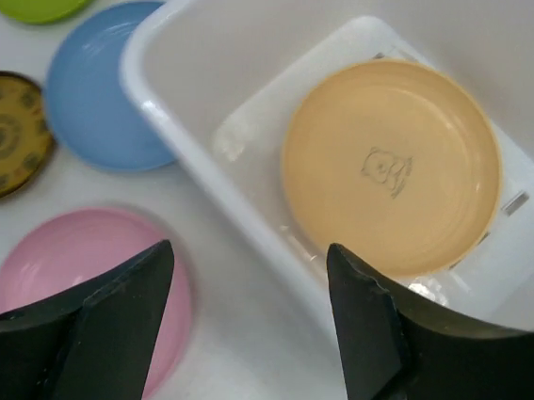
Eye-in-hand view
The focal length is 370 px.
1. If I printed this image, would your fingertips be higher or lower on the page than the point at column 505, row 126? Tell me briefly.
The fingertips are lower in the image.
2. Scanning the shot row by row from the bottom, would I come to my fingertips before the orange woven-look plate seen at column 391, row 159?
Yes.
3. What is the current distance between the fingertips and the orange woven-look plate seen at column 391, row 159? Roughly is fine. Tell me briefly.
I estimate 0.24m.
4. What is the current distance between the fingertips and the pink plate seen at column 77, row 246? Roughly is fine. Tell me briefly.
I estimate 0.30m.
